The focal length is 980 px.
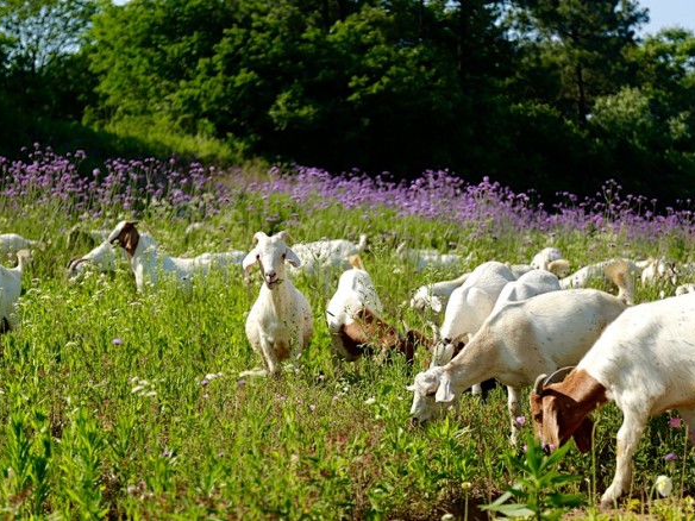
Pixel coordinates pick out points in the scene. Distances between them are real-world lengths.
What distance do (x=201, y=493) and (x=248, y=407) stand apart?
1373mm

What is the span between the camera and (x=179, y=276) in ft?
30.9

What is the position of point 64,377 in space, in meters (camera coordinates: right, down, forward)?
(-1.84, 0.76, 6.35)

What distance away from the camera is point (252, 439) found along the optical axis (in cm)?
461

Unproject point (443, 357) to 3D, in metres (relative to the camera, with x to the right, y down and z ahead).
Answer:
(0.64, 0.65, 6.53)

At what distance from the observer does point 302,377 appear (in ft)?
23.4

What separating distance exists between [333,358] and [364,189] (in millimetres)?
6310

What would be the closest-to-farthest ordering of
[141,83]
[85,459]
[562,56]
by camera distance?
[85,459] → [141,83] → [562,56]

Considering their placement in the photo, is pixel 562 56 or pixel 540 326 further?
pixel 562 56

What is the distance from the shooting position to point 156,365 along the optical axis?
645cm

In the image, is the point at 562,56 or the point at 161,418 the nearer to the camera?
the point at 161,418

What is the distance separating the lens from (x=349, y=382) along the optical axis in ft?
23.4

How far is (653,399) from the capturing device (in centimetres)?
520

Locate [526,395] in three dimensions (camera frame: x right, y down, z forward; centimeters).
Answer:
(126, 95, 689)

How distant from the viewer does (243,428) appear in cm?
475

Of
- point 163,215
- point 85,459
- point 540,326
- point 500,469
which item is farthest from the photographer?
point 163,215

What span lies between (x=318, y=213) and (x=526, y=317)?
7.08m

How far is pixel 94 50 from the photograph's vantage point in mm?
32938

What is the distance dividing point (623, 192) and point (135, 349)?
79.9 ft

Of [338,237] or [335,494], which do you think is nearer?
[335,494]

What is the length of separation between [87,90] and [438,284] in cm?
2585

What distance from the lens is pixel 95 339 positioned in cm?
697

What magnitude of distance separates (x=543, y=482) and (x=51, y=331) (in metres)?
4.60
